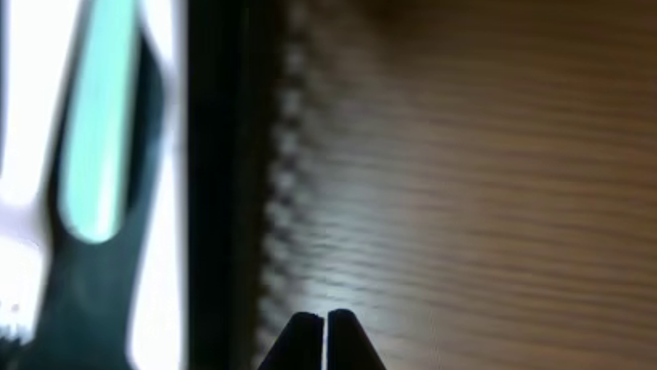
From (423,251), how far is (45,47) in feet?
0.423

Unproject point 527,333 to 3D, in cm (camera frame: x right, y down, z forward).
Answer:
(6.6, 4.9, 17.4)

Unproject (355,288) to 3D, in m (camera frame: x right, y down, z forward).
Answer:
(0.009, 0.034, 0.172)

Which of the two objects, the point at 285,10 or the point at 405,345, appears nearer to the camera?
the point at 285,10

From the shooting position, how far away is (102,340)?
195 mm

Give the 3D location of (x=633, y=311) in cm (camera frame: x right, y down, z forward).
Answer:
(9.7, 4.0, 16.7)

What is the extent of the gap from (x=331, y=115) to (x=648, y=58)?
0.085m

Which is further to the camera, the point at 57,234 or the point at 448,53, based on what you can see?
the point at 57,234

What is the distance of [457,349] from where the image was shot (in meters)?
0.179

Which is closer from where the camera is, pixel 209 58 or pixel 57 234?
pixel 209 58

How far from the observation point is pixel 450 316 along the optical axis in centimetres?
17.4

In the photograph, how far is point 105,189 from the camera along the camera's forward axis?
0.166 m

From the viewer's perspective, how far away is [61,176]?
167mm

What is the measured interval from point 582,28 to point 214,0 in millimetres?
97

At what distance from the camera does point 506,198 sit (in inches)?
6.09

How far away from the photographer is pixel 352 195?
6.22 inches

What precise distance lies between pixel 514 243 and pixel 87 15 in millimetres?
142

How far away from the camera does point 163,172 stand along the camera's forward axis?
0.535 feet

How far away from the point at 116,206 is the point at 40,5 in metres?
0.064

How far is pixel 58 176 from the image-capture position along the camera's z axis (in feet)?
0.550

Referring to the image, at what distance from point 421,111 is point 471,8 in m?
0.030
